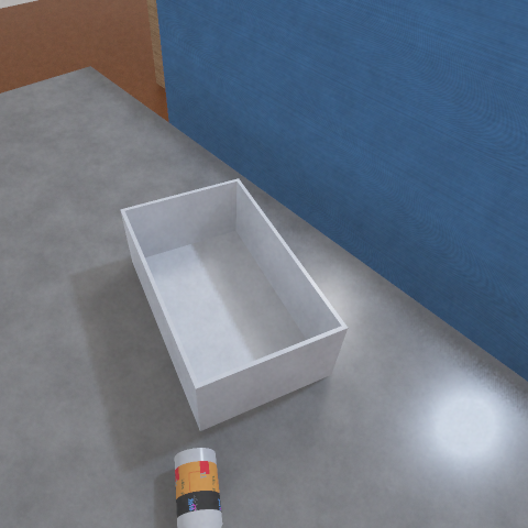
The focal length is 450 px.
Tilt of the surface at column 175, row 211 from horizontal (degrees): 90
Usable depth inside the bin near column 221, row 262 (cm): 11.4
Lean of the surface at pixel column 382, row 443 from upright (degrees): 90
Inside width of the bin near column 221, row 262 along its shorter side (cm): 19.1
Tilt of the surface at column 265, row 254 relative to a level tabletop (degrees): 90
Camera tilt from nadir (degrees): 42
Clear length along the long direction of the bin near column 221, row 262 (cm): 31.8
